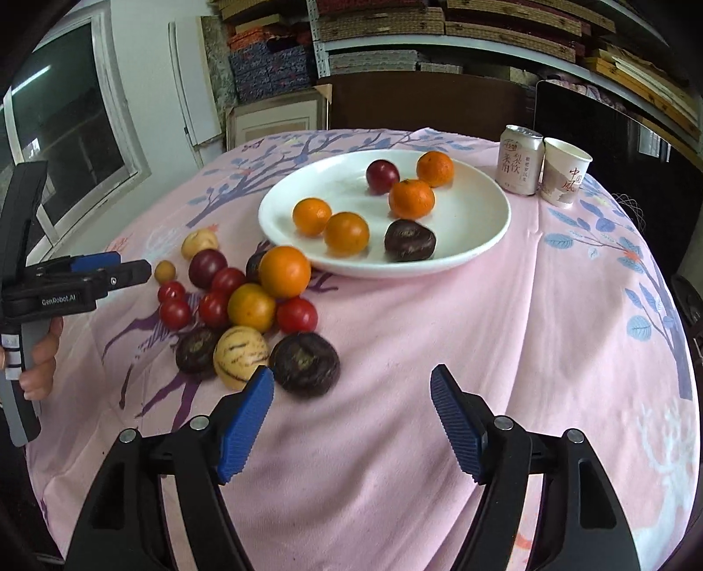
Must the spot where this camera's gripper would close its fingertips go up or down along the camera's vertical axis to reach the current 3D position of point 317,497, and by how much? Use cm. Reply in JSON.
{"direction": "down", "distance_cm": 6.9}

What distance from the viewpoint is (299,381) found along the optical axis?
147 millimetres

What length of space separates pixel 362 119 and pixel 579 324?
116.3 centimetres

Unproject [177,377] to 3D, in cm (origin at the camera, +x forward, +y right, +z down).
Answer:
(17.3, -13.8, 6.1)

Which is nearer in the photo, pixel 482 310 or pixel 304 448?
pixel 304 448

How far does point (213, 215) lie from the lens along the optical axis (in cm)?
33.5

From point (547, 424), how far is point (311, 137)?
62.0 cm

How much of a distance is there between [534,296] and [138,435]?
25.7 cm

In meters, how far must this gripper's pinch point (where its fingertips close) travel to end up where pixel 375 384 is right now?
0.04

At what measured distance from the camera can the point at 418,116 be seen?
896 millimetres

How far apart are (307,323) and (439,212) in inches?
7.48

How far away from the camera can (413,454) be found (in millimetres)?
126

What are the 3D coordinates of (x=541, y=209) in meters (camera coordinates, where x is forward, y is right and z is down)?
(0.268, 0.238, -0.113)

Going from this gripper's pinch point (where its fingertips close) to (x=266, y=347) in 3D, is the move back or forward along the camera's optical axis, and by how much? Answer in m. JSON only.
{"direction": "forward", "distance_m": 0.032}

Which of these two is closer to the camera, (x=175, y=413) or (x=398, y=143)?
(x=175, y=413)

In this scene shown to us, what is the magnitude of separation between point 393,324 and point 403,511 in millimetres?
122

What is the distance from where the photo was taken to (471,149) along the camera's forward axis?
407mm

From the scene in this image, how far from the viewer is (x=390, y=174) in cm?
27.7

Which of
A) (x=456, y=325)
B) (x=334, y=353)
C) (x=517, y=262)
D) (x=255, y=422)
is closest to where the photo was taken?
(x=255, y=422)

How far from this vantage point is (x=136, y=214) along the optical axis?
949mm

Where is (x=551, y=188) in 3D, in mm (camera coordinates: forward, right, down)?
(265, 262, -147)

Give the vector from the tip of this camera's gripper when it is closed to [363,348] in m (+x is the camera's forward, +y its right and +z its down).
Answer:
(0.047, 0.005, -0.004)

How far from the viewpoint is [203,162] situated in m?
1.20

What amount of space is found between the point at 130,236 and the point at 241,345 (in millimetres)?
393

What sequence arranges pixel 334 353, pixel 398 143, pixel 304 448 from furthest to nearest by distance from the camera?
pixel 398 143 → pixel 334 353 → pixel 304 448

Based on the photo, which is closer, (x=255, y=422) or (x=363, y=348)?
(x=255, y=422)

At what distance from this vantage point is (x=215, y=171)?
473 millimetres
